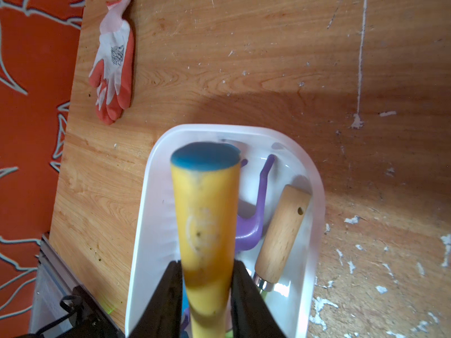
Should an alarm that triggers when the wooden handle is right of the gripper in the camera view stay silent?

no

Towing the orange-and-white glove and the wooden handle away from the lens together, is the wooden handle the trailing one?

yes

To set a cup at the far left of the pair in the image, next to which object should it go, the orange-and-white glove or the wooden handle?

the orange-and-white glove

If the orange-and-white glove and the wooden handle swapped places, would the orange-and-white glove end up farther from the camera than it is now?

no

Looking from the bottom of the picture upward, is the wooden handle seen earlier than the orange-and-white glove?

yes

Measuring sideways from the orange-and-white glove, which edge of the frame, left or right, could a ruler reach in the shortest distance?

left

